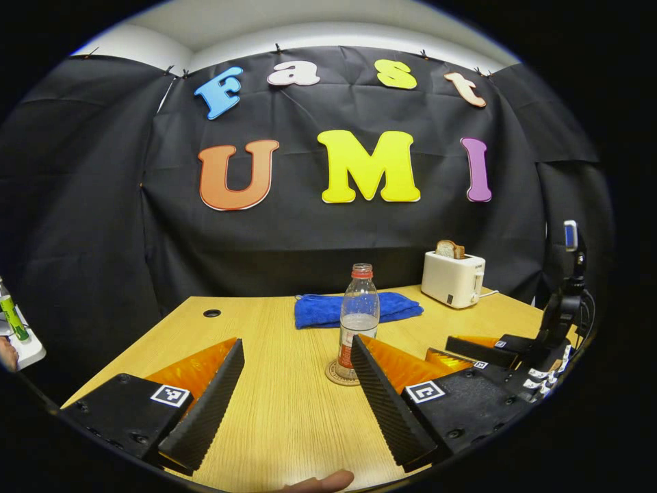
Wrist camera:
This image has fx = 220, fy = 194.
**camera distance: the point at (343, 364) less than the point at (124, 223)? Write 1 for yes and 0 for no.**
1

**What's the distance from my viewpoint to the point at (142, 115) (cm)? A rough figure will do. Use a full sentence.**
The z-distance from the camera to the point at (142, 115) is 44 centimetres.

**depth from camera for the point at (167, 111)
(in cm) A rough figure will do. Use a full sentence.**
The point at (167, 111) appears at a camera distance of 53 centimetres.

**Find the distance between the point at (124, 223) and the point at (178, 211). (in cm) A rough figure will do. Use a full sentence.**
The distance from the point at (124, 223) to the point at (178, 211) is 20 centimetres.

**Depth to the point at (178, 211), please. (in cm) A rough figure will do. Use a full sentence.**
Relative to the camera, the point at (178, 211) sits at a depth of 59 centimetres.

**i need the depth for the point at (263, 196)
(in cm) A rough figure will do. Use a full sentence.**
The distance between the lens and the point at (263, 196) is 63 centimetres.

